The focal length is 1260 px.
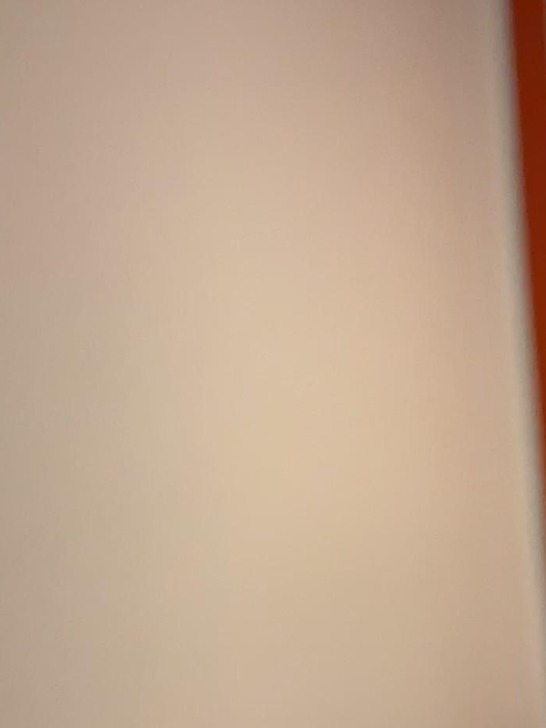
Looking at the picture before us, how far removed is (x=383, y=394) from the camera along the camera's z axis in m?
1.72

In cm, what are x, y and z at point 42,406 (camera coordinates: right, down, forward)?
(-26, 5, 145)

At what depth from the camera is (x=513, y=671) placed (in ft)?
6.07

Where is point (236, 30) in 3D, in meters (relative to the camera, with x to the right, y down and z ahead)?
(-0.04, -0.41, 1.58)

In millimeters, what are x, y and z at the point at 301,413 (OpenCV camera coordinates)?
(37, 63, 1641)

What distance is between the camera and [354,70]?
1680mm

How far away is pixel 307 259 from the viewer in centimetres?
164

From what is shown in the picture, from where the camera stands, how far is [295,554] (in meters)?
1.64

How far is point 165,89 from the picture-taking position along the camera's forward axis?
5.02 ft

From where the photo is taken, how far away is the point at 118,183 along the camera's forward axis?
1497mm

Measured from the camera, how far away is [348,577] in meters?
1.69

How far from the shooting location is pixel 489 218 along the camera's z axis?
1817 millimetres
